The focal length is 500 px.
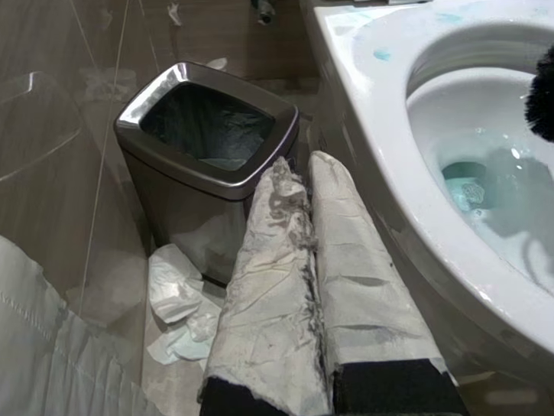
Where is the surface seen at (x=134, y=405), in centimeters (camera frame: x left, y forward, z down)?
(11.4, 39.4, 15.7)

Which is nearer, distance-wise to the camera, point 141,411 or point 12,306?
point 12,306

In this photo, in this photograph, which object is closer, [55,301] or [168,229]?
[55,301]

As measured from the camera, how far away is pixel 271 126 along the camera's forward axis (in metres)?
0.725

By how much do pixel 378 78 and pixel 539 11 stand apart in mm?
240

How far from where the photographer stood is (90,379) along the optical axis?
30.2 cm

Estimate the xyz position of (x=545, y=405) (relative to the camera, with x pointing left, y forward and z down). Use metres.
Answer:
(-0.421, 0.801, 0.310)

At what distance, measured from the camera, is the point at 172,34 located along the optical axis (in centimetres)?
107.0

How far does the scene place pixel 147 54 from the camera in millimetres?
1028

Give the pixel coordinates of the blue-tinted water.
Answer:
(469, 190)

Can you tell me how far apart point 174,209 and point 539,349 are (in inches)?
20.52

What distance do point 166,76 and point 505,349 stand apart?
1.901 feet

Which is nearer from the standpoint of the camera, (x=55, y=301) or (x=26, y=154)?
(x=55, y=301)

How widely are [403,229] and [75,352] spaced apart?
306 mm

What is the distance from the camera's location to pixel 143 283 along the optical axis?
858 millimetres

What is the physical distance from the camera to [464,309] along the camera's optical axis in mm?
439

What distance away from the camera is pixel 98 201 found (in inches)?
26.00

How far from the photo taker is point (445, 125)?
699 mm
